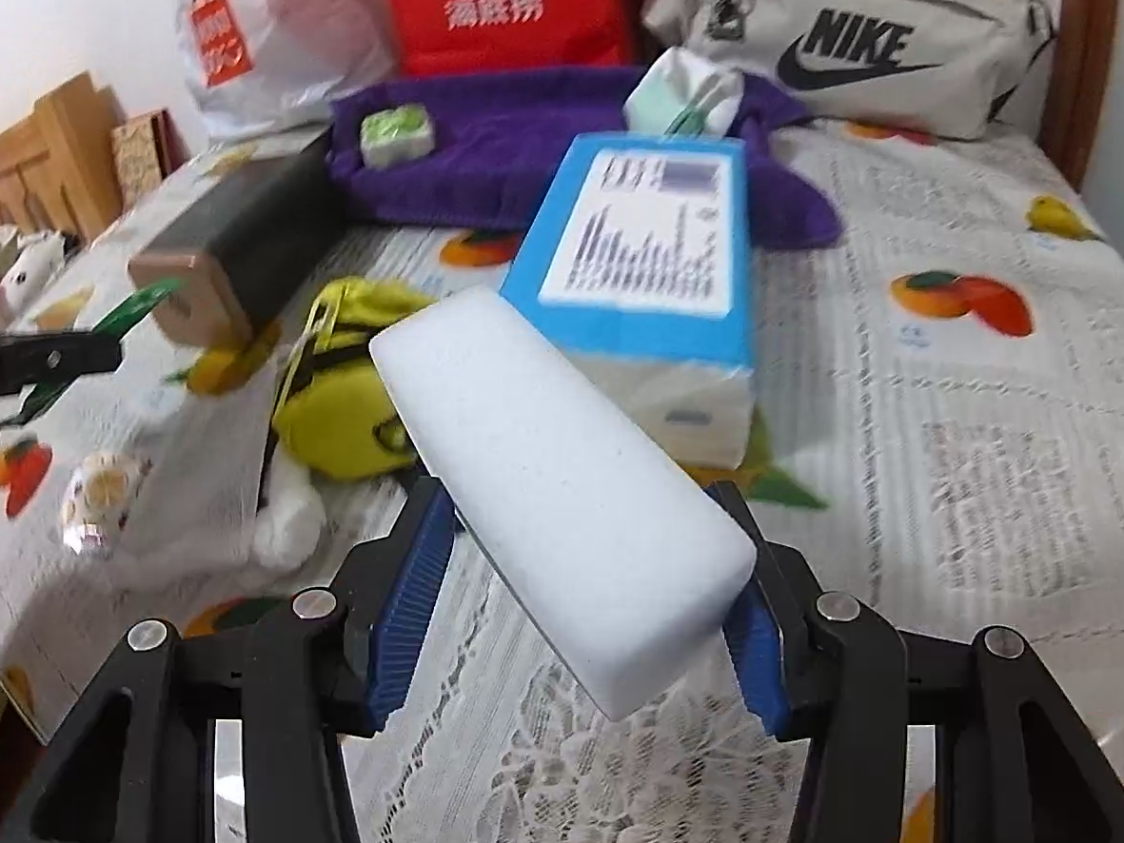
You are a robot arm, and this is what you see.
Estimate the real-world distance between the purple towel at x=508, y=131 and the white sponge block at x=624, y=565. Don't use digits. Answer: forty-two centimetres
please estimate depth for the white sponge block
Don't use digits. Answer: eight centimetres
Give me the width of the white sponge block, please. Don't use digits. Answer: three centimetres
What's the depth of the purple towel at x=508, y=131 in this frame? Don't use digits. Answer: forty-five centimetres
